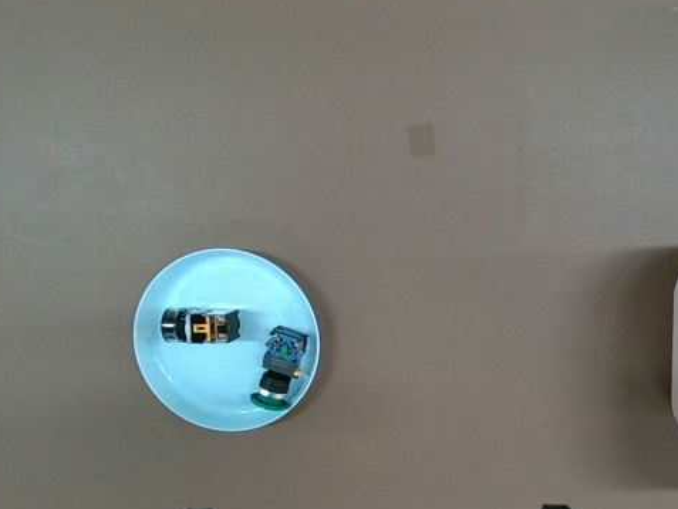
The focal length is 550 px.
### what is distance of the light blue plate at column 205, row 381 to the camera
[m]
0.569

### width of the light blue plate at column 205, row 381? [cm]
18.4

